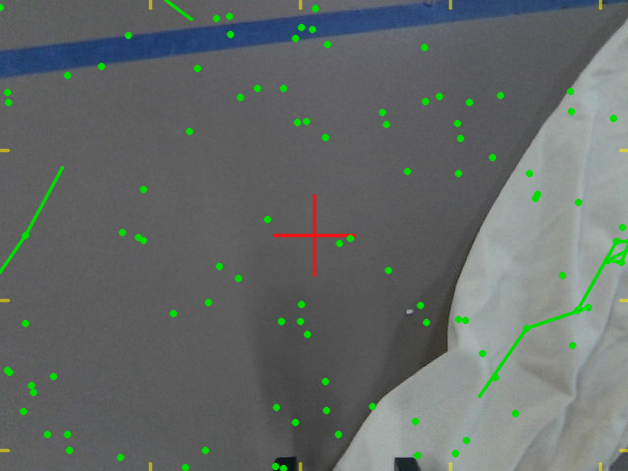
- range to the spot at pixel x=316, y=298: 17.2 centimetres
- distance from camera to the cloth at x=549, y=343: 17.7 centimetres
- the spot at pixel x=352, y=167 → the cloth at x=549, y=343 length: 10.3 centimetres
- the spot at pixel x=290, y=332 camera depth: 16.9 centimetres
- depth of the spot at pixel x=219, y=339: 16.4 centimetres
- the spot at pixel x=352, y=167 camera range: 18.0 centimetres
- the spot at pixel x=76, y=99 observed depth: 16.3 centimetres
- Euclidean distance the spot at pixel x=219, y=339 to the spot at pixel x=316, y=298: 3.8 centimetres
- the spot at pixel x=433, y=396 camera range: 16.8 centimetres
